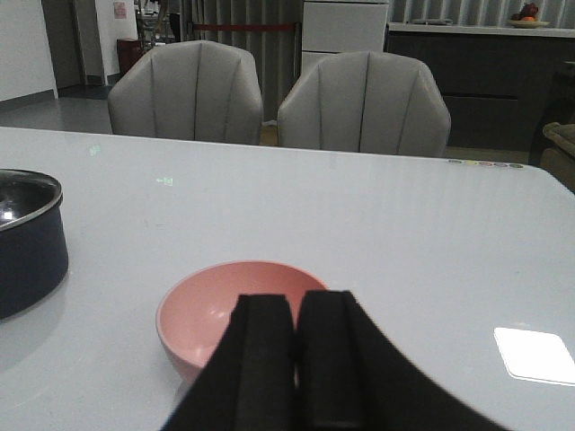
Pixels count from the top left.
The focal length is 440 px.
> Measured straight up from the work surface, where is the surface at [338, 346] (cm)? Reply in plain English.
Its height is 19.5 cm.
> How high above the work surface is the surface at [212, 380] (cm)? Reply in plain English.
It's 20.0 cm up.
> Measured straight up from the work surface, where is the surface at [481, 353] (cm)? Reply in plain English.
It's 0.0 cm up.
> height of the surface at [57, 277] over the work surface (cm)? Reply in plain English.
It's 1.5 cm up.
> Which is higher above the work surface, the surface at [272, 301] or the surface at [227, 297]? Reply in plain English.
The surface at [272, 301] is higher.
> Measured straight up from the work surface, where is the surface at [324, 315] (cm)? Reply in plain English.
It's 19.4 cm up.
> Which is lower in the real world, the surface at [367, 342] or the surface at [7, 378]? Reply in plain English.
It's the surface at [7, 378].
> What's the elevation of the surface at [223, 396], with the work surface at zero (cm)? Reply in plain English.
It's 20.1 cm up.
